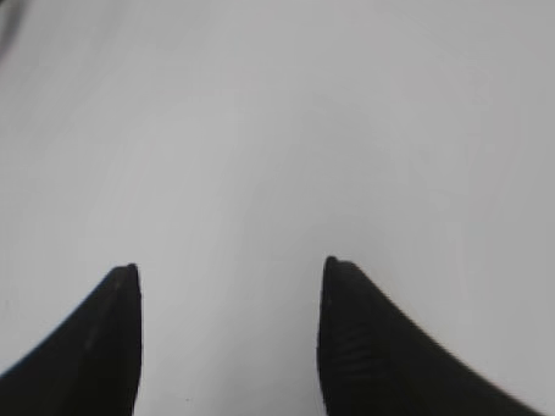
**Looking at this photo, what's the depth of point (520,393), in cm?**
The depth is 34.7 cm.

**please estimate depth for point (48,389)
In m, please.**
Approximately 0.075 m.

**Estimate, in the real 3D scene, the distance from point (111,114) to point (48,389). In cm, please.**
Around 36.5 cm.

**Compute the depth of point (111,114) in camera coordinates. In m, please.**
Approximately 0.417 m.

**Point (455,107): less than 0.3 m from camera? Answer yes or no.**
no

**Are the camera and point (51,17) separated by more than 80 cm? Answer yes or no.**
no

